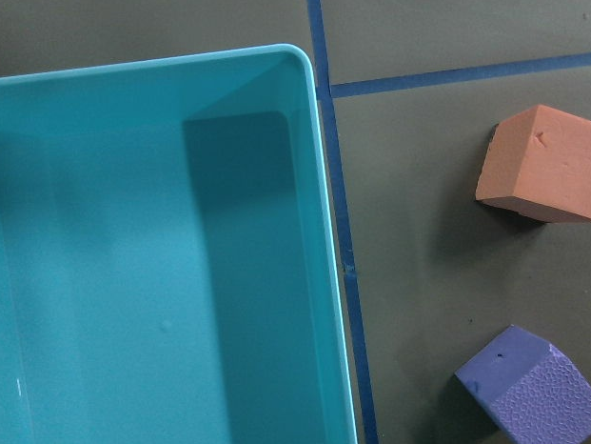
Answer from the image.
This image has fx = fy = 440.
Which is farther away in this picture, the spot at [24, 344] or the spot at [572, 138]? Reply in plain English.
Answer:
That would be the spot at [24, 344].
Straight-line distance, the spot at [24, 344] to the spot at [82, 141] in inches? Reply in plain English.
Answer:
My estimate is 6.2 inches.
How far is the spot at [572, 138] to the spot at [116, 191] in inches? Reply in plain English.
Answer:
12.3 inches
Quick one: depth of the spot at [82, 141] in inches? Reply in plain English.
Answer:
Close to 12.8 inches.
What depth does the camera see the spot at [171, 12] at in inches? Reply in plain English.
Answer:
It's roughly 12.8 inches from the lens.
